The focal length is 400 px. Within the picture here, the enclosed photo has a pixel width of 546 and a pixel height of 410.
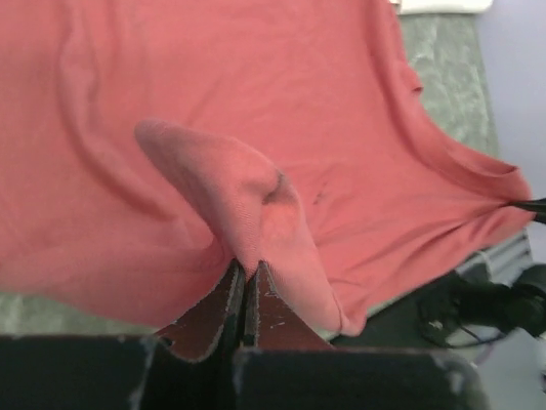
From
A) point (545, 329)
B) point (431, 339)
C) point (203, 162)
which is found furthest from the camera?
point (431, 339)

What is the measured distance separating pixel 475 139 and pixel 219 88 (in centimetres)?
50.9

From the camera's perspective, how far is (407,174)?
0.522 meters

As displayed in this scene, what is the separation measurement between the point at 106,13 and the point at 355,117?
0.983 feet

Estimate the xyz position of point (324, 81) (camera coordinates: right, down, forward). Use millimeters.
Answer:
(60, -144, 474)

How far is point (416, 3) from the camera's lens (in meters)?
0.579

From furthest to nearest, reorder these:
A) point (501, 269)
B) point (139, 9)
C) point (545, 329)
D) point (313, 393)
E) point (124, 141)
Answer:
point (501, 269), point (545, 329), point (139, 9), point (124, 141), point (313, 393)

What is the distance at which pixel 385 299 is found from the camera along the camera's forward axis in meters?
0.463

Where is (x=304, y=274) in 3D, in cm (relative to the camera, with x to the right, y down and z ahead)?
(1.3, 3.0, 17.0)

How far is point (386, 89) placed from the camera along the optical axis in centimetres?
52.7

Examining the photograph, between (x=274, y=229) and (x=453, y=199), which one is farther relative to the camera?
(x=453, y=199)

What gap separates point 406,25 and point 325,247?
380mm

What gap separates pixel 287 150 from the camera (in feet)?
1.400

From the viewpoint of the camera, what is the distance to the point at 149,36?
345 millimetres

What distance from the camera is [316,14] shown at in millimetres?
477

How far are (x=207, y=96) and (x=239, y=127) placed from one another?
0.041m

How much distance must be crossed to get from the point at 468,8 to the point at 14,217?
0.745 meters

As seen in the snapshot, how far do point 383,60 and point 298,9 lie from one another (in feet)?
0.450

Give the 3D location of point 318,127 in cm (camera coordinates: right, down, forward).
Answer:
(5.1, -8.7, 45.9)

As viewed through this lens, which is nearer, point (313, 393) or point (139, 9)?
point (313, 393)

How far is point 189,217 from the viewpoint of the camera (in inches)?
13.27

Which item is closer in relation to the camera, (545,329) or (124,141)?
(124,141)

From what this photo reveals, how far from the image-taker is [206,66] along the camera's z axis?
1.234 feet
